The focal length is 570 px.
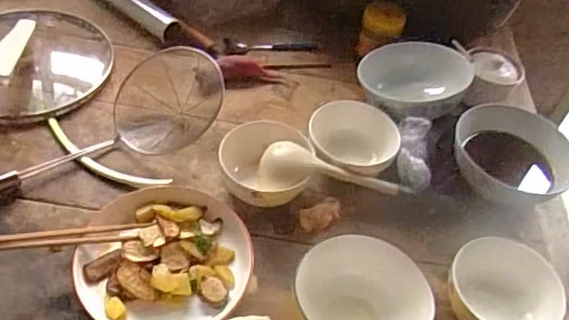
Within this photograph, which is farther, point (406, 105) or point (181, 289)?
point (406, 105)

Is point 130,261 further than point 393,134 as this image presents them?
No

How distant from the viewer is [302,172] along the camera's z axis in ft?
2.539

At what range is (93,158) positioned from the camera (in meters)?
0.822

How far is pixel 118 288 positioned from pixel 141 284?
3.2 centimetres

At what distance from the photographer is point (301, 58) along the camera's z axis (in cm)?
106.9

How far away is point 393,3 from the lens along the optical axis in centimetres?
108.9

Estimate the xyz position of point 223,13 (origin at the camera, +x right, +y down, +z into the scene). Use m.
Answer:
(-0.119, -0.287, 1.118)

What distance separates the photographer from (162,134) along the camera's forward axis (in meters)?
0.869

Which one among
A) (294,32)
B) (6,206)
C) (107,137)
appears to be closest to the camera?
(6,206)

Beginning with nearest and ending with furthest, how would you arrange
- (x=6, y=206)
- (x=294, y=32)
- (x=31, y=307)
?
(x=31, y=307), (x=6, y=206), (x=294, y=32)

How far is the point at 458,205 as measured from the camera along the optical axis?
33.13 inches

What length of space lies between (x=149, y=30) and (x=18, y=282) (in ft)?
1.761

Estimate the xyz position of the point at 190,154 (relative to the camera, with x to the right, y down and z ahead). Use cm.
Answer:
(-14.0, -0.8, 85.0)

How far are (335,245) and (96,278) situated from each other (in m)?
0.292

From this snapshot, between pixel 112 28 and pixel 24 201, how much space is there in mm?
422

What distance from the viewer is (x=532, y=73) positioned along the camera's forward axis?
1720 millimetres

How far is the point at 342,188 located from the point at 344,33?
1.225ft

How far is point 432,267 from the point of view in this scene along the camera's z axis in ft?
2.561

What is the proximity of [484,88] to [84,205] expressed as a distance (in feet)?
2.175

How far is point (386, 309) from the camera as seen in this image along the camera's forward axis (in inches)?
27.28

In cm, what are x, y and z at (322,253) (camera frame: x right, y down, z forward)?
(4.6, 11.4, 69.8)

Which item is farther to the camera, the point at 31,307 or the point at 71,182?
the point at 71,182
